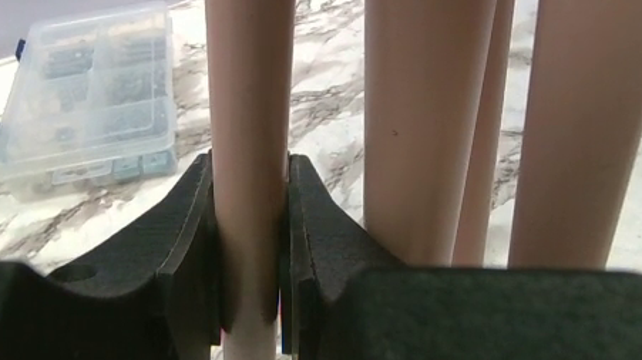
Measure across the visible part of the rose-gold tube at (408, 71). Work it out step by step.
Real span ≈ 1.8 cm
Edge pixels: (366, 71), (483, 72)
Span in pixels = √((483 − 366)² + (72 − 71)²) = 117 px
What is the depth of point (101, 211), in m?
0.412
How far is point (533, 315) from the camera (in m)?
0.032
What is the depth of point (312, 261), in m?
0.078
